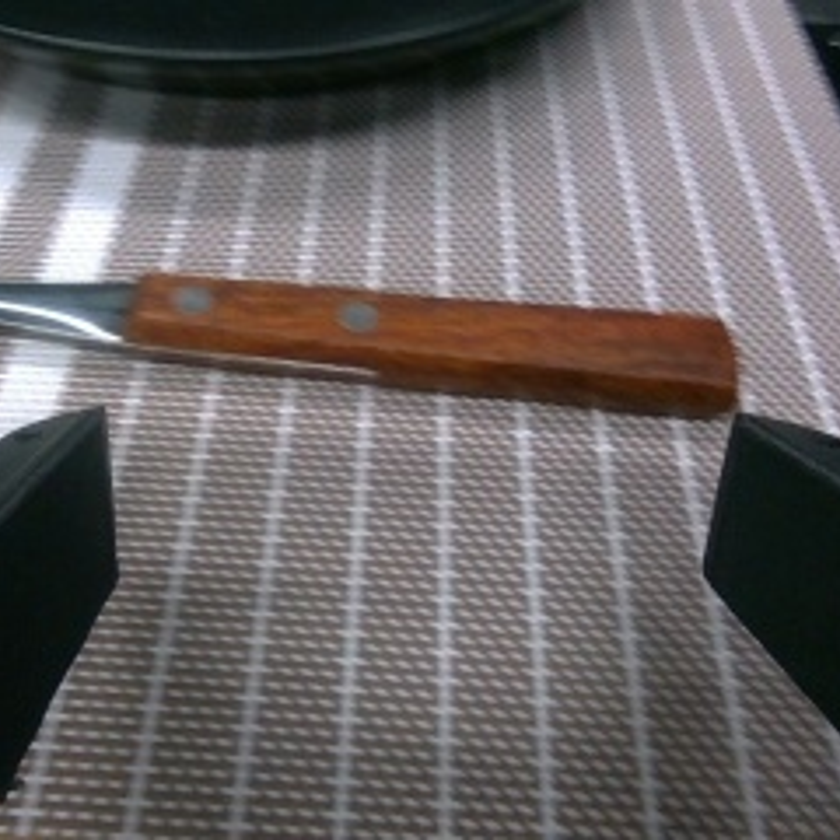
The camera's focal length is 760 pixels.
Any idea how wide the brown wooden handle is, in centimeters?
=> I'd put it at 1.5 cm.
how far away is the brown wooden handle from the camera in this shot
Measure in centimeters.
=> It's 12.2 cm away.
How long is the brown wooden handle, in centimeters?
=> That's around 9.7 cm.
